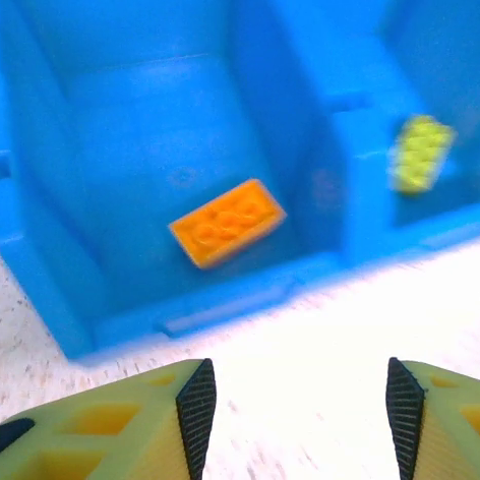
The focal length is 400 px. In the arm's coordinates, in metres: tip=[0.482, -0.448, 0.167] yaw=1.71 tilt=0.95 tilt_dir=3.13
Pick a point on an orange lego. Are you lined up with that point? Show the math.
Orange lego: pixel (245, 215)
Spot straight below the gripper: (249, 411)
Offset right in the image ≈ -0.011 m
Offset up in the image ≈ 0.113 m
Image right, in the arm's axes = (cos(yaw), sin(yaw)) = (cos(1.71), sin(1.71)) = (-0.139, 0.990)
Image up, in the arm's axes = (-sin(yaw), cos(yaw)) = (-0.990, -0.139)
Move = offset right × image right + offset up × image up = -0.011 × (-0.139, 0.990) + 0.113 × (-0.990, -0.139) = (-0.110, -0.027) m
New position = tip + move = (0.482, -0.448) + (-0.110, -0.027) = (0.372, -0.475) m
Distance to move = √((-0.110)² + (-0.027)²) = 0.113 m
Lined up (within 0.02 m)? 0.113 ≥ 0.02, so no
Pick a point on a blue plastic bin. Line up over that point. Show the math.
Blue plastic bin: pixel (129, 106)
Spot straight below the gripper: (249, 411)
Offset right in the image ≈ -0.104 m
Offset up in the image ≈ 0.207 m
Image right, in the arm's axes = (cos(yaw), sin(yaw)) = (cos(1.71), sin(1.71)) = (-0.139, 0.990)
Image up, in the arm's axes = (-sin(yaw), cos(yaw)) = (-0.990, -0.139)
Move = offset right × image right + offset up × image up = -0.104 × (-0.139, 0.990) + 0.207 × (-0.990, -0.139) = (-0.190, -0.132) m
New position = tip + move = (0.482, -0.448) + (-0.190, -0.132) = (0.292, -0.580) m
Distance to move = √((-0.190)² + (-0.132)²) = 0.231 m
Lined up already (within 0.02 m)? 0.231 ≥ 0.02, so no
